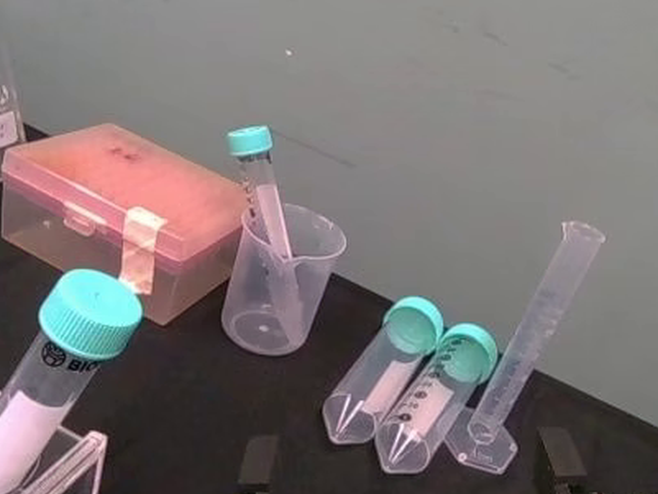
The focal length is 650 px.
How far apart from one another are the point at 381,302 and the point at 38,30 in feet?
2.073

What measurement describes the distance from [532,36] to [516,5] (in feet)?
0.106

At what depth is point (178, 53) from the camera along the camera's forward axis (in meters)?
0.749

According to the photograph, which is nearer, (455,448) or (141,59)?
(455,448)

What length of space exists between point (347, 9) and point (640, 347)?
0.458 metres

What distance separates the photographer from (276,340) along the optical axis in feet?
1.176

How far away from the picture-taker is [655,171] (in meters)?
0.579

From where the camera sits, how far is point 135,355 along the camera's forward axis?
33.4cm

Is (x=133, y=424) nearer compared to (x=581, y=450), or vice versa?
(x=133, y=424)

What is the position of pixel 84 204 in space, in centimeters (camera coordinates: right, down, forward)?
(-12.6, -2.2, 34.2)

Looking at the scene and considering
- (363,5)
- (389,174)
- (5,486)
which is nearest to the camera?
(5,486)

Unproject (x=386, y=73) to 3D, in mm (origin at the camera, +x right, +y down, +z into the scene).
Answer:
(59, -178, 654)

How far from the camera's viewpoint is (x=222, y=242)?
362mm

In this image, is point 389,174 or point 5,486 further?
point 389,174

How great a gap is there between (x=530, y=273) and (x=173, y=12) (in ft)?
1.608

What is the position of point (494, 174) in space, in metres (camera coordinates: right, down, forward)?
(0.168, -0.073, 0.644)

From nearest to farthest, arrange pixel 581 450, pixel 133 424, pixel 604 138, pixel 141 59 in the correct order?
pixel 133 424 → pixel 581 450 → pixel 604 138 → pixel 141 59

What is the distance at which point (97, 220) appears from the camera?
338 millimetres

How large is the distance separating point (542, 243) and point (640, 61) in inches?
7.79

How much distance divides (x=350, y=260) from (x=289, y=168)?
127mm

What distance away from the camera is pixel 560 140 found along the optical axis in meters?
0.605

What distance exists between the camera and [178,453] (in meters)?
0.289

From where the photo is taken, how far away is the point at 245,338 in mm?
358
